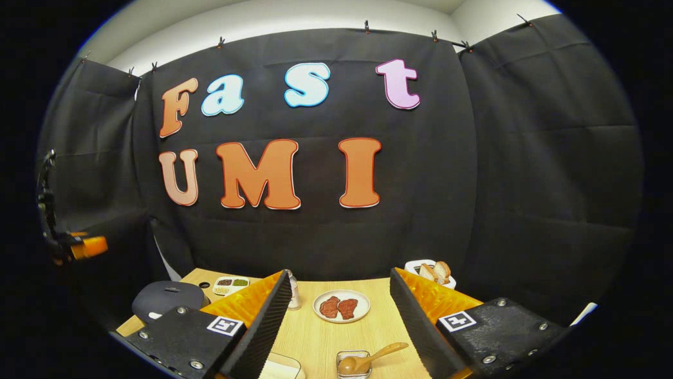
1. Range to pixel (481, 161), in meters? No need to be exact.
0.78
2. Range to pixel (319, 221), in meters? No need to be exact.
0.84
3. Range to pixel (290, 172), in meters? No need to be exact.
0.80
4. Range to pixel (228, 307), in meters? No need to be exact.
0.08
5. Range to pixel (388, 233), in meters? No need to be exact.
0.86
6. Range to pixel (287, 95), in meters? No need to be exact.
0.76
